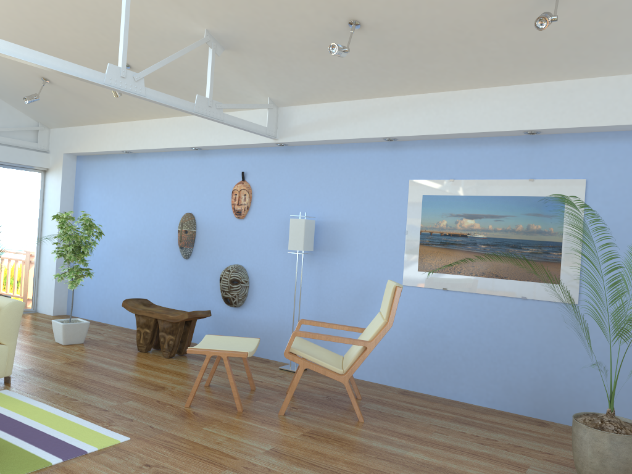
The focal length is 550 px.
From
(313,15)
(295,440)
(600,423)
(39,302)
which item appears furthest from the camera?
(39,302)

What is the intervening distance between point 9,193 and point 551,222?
6.62 metres

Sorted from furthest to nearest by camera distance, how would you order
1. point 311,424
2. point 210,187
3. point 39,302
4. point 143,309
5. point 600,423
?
1. point 39,302
2. point 210,187
3. point 143,309
4. point 311,424
5. point 600,423

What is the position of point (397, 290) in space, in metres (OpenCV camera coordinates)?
(0.57, 0.38, 3.87)

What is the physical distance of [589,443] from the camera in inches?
115

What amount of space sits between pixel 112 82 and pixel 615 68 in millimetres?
3490

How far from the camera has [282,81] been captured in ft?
16.4

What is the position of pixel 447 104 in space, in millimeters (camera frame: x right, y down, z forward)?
(1077, -1087, 4493)

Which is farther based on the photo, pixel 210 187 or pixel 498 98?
pixel 210 187

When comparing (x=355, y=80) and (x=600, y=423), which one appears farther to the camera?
(x=355, y=80)

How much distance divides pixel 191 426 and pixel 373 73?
305cm

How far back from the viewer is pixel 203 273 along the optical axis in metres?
6.18

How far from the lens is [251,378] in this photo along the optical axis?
14.7 ft

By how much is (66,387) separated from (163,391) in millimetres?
731

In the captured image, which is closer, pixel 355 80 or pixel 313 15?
pixel 313 15

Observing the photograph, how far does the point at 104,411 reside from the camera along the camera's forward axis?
3.75m

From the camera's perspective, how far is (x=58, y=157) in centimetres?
745

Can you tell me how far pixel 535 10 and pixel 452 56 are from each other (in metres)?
0.72

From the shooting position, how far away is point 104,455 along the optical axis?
3.04 meters

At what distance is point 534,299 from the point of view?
4.25 m

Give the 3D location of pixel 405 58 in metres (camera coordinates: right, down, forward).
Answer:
(0.70, -1.38, 4.25)

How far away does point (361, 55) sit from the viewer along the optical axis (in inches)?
171

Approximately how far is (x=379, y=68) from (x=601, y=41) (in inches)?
63.3
